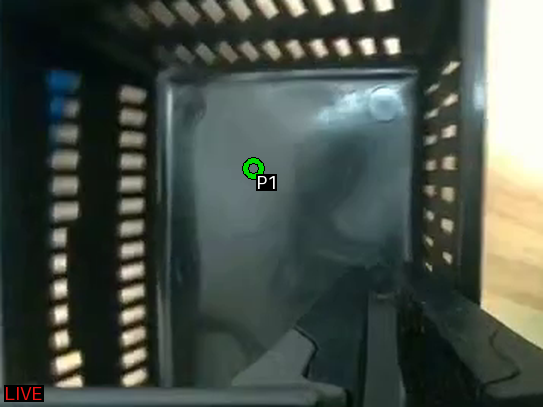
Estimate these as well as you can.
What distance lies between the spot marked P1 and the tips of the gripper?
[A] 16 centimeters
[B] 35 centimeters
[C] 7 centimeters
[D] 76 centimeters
[C]
